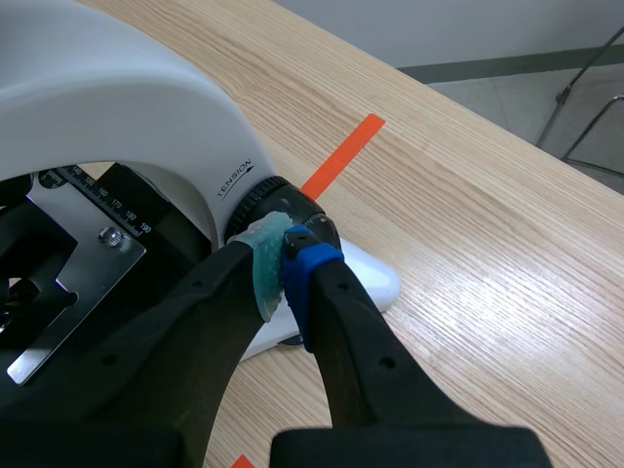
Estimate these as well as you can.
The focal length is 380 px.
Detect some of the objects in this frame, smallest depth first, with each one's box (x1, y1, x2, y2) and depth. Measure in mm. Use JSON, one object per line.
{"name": "white microscope", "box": [0, 0, 400, 385], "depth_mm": 142}
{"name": "orange tape strip", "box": [301, 113, 385, 200], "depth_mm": 421}
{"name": "metal chair", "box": [535, 27, 624, 177], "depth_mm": 1352}

